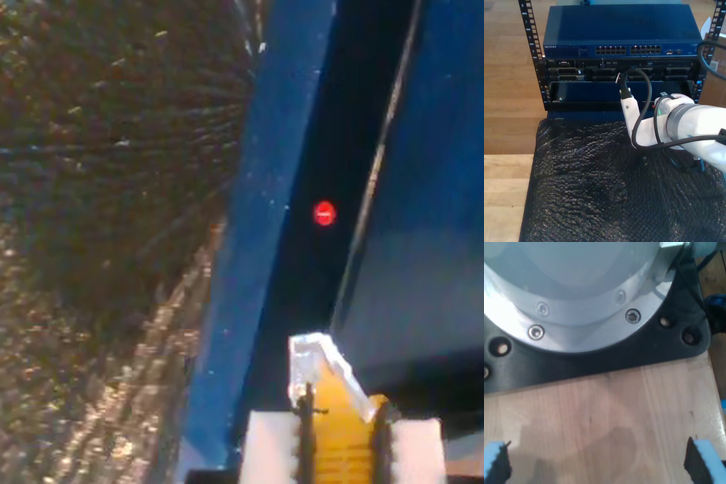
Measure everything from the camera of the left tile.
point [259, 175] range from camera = 0.445 m
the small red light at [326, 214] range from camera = 0.455 m
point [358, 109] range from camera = 0.429 m
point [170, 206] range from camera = 0.364 m
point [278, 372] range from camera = 0.480 m
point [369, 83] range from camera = 0.425 m
